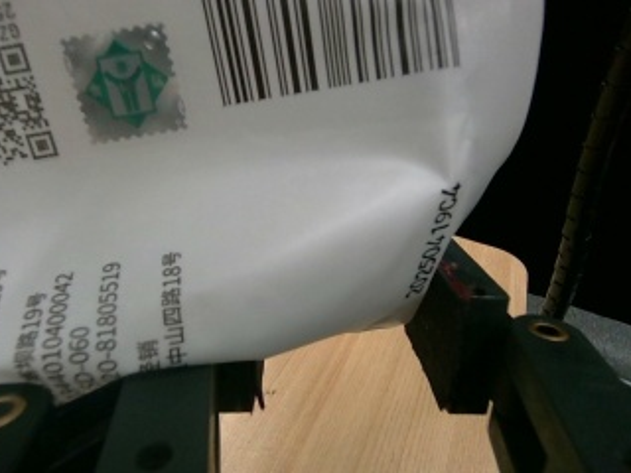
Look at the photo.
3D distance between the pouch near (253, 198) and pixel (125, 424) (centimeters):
3.5
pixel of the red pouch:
not visible
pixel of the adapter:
not in this picture
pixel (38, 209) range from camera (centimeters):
6.7
